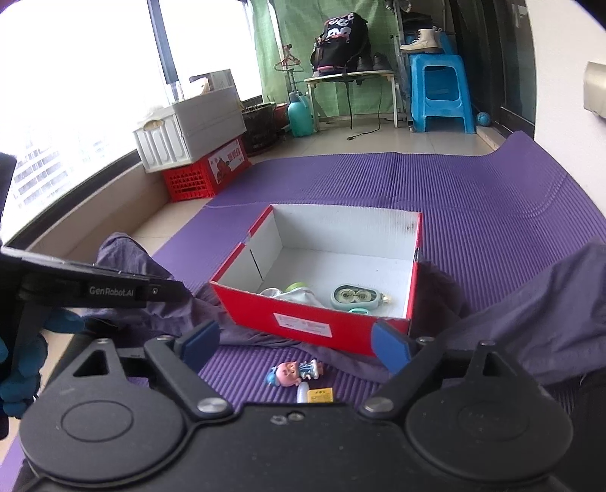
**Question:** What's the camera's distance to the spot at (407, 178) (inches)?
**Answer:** Approx. 32.2 in.

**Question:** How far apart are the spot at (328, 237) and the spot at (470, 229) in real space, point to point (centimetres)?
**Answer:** Approx. 33.5 cm.

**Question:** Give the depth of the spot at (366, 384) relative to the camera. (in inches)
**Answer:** Approx. 13.6 in.

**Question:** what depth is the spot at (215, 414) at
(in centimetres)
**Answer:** Approx. 5.2 cm.

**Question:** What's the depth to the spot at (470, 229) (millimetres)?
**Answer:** Approx. 553 mm.

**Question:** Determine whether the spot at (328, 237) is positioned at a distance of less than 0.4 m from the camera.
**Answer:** No.

